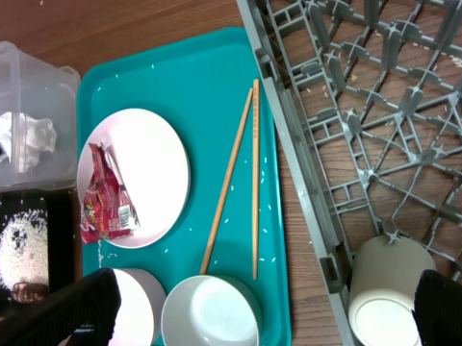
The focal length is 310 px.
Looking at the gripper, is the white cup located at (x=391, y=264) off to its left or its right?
right

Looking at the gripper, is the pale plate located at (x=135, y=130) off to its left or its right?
left

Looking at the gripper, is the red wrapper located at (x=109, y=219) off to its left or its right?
left

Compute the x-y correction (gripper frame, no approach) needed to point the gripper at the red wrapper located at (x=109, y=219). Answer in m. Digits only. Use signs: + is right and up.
(-0.21, -0.16)

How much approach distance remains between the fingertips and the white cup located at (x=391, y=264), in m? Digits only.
0.13

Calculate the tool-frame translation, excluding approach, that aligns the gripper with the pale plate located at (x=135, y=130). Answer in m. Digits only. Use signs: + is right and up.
(-0.18, -0.05)

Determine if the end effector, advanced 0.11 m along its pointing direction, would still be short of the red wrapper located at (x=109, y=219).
Yes.

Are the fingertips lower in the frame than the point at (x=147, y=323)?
No.

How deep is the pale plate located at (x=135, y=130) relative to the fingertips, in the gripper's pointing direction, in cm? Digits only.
34

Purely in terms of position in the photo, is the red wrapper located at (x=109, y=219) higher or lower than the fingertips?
Higher.

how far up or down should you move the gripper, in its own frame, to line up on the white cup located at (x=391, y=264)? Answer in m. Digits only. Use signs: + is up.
-0.10

